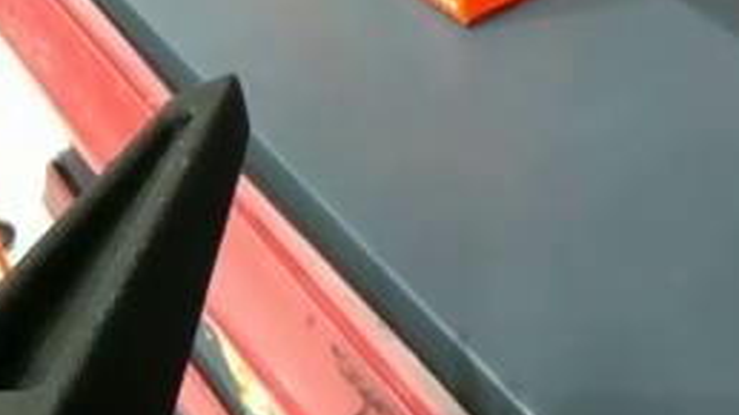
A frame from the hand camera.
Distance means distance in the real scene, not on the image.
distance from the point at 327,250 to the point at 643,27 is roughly 11 centimetres
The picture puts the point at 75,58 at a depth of 30 centimetres.
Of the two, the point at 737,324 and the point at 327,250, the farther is the point at 327,250.
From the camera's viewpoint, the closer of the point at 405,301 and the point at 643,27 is the point at 405,301.
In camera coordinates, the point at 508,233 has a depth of 22 centimetres.
